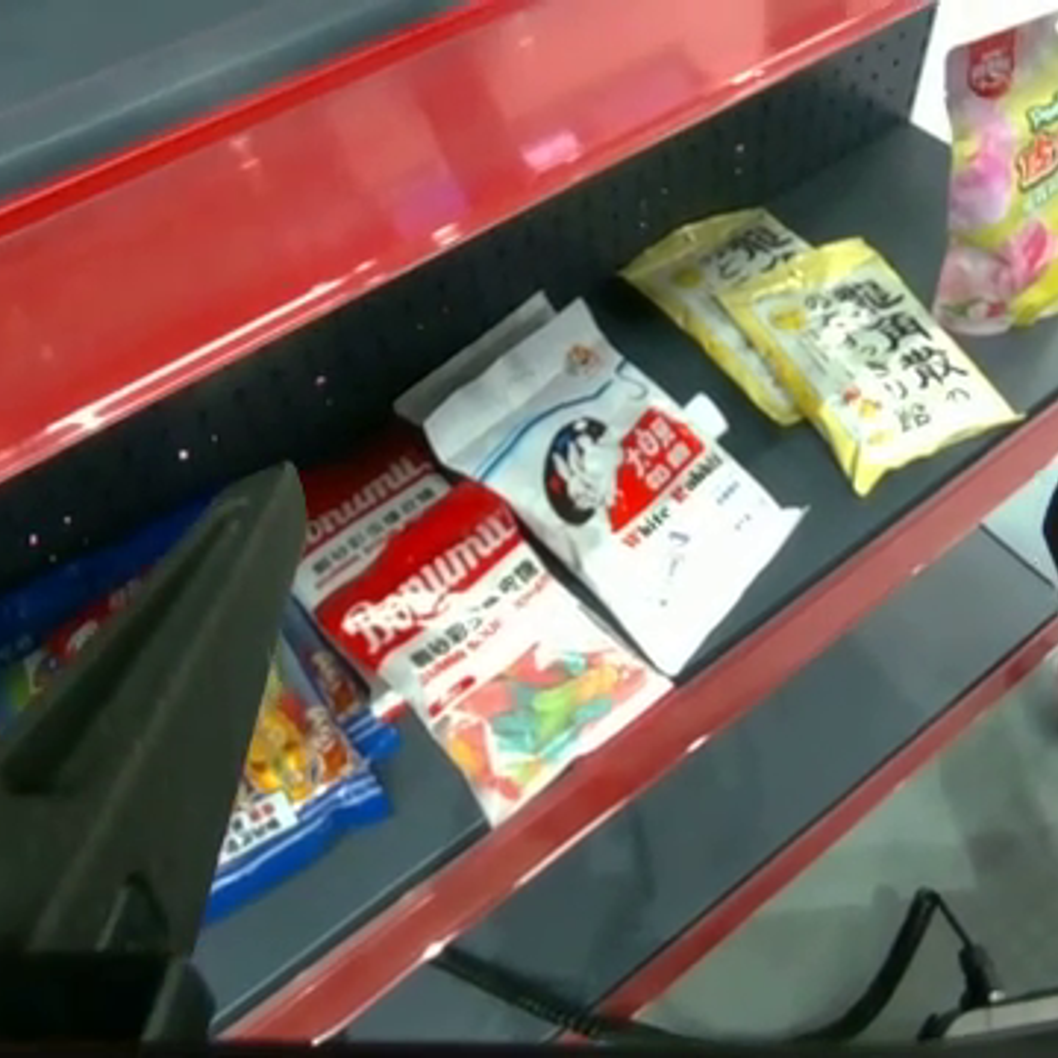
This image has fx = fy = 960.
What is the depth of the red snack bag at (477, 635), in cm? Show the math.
True size ≈ 16.7 cm
Edges: (391, 538), (580, 751)
Size in pixels = √((580 - 391)² + (751 - 538)²) = 285 px
Distance = focal length · true size / size in pixels = 960 · 16.7 / 285 = 56.3 cm
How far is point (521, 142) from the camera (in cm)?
20.2
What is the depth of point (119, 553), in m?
0.593
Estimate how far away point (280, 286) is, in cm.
18.7
